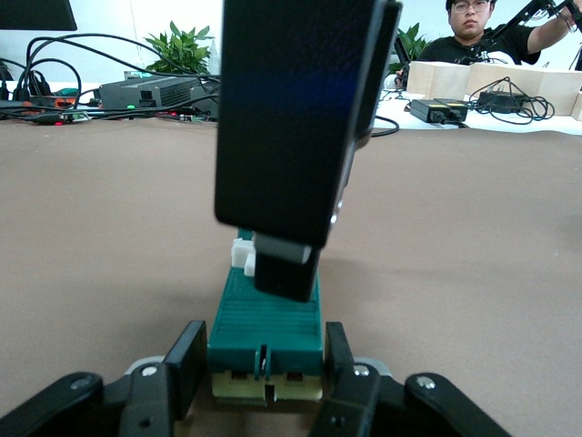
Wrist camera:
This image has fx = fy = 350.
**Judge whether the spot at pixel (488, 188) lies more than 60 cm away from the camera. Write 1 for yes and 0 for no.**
0

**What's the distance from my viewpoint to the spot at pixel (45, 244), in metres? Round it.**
0.25 m.

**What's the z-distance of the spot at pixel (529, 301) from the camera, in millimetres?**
199 mm.

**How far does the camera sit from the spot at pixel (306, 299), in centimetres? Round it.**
14 cm.

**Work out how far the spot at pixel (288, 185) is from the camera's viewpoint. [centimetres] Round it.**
10 cm.

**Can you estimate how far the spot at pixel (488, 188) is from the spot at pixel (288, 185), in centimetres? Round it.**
33 cm.

